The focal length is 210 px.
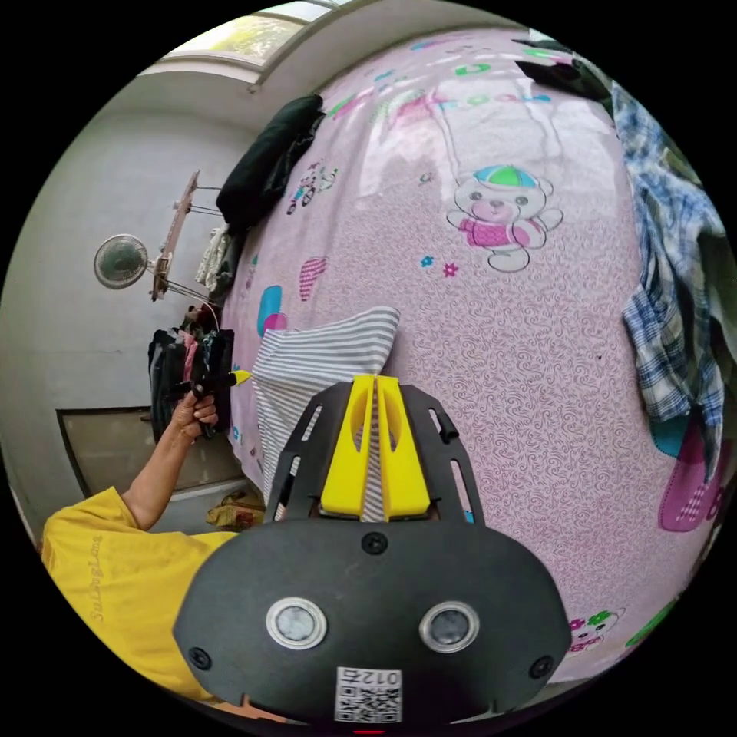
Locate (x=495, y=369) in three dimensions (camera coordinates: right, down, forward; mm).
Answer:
(122, -4, 185)

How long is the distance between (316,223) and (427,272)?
0.325 m

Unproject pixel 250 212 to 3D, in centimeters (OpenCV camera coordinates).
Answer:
(-46.6, -64.2, 63.4)

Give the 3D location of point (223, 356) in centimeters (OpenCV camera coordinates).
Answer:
(-58.0, -7.1, 75.1)

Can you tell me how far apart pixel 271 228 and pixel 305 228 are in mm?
286

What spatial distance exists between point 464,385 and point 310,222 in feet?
1.568

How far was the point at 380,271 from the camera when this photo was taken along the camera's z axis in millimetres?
275

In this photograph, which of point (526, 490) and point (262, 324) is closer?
point (526, 490)

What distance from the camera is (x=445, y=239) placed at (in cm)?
21.2

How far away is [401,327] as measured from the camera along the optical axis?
24.9 centimetres

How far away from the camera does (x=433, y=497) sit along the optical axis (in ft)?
0.197

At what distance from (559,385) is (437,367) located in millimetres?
124

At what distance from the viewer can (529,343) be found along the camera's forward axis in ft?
0.536

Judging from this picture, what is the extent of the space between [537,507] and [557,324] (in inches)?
6.86

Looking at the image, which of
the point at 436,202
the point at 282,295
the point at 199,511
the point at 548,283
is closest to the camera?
the point at 548,283

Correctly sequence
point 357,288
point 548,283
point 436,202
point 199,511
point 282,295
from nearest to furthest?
point 548,283, point 436,202, point 357,288, point 282,295, point 199,511

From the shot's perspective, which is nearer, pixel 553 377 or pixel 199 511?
pixel 553 377

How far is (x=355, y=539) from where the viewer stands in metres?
0.044

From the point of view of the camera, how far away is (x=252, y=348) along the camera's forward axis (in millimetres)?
606

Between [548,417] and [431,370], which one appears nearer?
[548,417]

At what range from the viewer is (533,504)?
14.9 cm

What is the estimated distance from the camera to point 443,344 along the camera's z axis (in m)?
0.218

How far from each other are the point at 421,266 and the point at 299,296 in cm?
28.0
